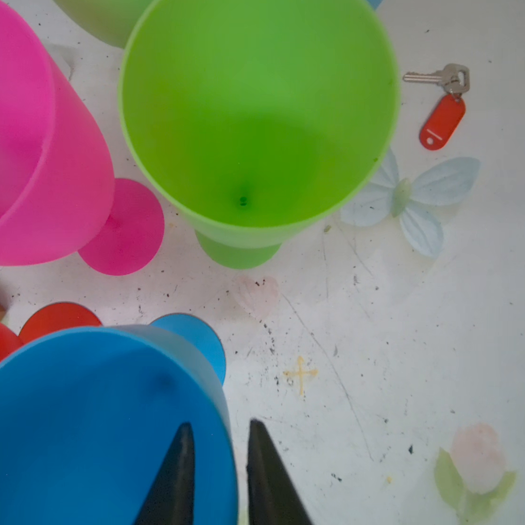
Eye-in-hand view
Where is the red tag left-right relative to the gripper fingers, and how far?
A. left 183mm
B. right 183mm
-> B
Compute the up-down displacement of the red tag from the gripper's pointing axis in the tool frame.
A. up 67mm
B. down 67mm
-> A
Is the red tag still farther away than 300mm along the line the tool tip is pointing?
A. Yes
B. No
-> B
